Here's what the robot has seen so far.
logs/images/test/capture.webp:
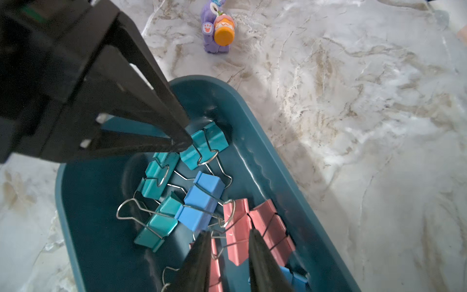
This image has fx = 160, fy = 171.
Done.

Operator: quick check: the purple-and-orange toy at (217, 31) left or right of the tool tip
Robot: left
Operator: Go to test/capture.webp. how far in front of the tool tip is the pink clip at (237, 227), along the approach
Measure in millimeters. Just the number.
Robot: 45
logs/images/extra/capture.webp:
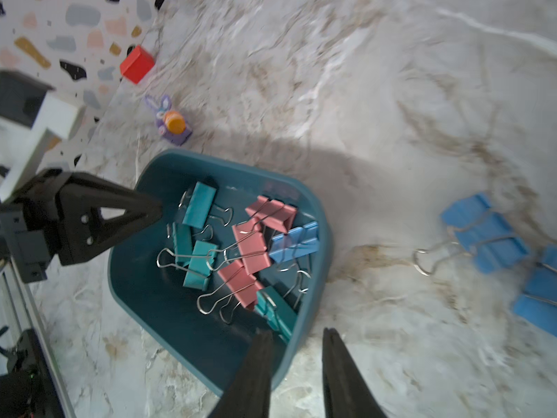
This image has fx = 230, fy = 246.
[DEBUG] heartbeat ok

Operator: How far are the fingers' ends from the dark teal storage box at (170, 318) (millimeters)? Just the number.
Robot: 207
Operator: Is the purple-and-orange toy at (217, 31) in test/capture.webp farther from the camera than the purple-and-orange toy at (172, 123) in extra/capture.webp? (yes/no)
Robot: No.
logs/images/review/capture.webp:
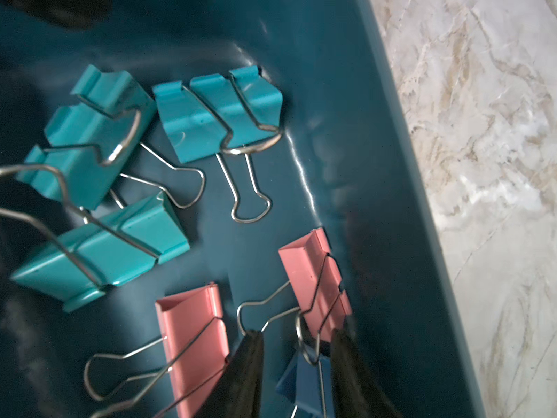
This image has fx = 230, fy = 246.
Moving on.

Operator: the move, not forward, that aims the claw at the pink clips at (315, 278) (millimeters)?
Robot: right: 9; up: 3
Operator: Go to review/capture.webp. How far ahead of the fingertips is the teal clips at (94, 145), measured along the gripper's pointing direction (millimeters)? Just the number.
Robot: 25
